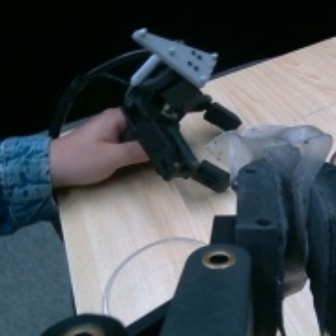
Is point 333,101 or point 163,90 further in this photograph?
point 333,101

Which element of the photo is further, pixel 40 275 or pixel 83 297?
pixel 40 275

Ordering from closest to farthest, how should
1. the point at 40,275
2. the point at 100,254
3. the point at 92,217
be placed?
the point at 100,254, the point at 92,217, the point at 40,275

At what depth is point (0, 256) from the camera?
138.6cm

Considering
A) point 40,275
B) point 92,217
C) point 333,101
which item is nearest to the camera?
point 92,217

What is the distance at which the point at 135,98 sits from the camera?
38.3cm

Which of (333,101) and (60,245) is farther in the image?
(60,245)

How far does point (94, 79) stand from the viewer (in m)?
0.415

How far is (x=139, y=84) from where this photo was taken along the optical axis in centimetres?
38.4

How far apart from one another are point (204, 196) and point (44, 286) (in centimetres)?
97.5

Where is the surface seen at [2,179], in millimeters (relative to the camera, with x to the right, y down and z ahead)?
(-150, 11, 419)

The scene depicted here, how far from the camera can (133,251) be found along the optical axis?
381mm

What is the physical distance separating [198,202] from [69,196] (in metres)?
0.144

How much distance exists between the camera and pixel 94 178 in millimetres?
433

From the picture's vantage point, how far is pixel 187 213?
1.303ft

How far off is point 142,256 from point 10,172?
0.499 feet

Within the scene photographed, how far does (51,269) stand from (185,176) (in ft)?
3.347

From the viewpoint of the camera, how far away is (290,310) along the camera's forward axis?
0.293 meters

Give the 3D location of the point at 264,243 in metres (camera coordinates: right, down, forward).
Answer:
(0.018, 0.014, 0.073)

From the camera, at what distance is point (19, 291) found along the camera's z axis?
4.136 ft

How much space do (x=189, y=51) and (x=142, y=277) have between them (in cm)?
20.2

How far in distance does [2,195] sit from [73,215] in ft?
0.217

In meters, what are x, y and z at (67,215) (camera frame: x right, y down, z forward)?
(-0.098, 0.048, 0.441)
